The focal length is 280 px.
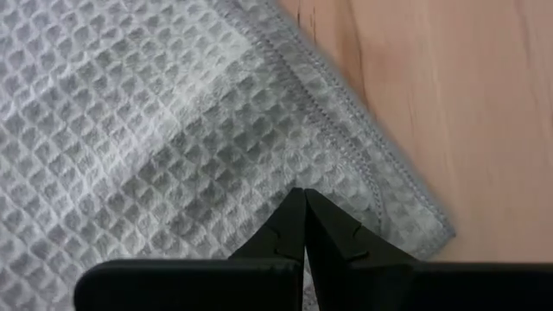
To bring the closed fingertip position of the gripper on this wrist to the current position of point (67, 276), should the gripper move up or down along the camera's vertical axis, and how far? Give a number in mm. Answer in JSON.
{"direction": "down", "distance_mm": 23}

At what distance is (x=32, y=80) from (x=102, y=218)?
5.8 centimetres

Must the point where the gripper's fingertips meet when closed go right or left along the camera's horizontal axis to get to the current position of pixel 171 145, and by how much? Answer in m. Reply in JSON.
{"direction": "left", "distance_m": 0.050}

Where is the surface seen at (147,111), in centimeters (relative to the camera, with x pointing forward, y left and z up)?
(10.6, 5.0, 1.8)

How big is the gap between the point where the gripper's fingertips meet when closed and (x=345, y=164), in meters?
0.023

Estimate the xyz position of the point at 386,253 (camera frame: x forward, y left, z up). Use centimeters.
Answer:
(6.0, -2.3, -2.1)

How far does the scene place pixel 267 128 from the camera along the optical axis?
0.356ft

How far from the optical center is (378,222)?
0.352 ft

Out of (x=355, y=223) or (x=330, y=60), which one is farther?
(x=330, y=60)

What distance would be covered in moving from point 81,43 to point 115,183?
5.6 centimetres

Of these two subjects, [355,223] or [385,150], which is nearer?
[355,223]

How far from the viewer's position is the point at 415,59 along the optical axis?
11.5cm

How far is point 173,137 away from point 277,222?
53mm

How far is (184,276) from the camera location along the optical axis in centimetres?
3.4

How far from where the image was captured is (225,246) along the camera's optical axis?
0.104 metres

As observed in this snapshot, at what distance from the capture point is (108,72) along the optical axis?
10.6 cm

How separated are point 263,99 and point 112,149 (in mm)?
60

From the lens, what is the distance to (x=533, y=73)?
11.5 cm

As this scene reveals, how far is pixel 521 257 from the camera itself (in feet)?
0.368

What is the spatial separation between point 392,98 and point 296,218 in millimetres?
68

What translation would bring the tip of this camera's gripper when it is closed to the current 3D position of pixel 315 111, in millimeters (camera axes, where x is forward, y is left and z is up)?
(1, -4, 38)

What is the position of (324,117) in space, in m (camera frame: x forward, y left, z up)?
(0.111, -0.018, 0.017)

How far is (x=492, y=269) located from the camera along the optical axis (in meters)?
0.034

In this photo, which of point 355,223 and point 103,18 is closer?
point 355,223

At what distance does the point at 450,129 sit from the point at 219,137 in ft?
0.305
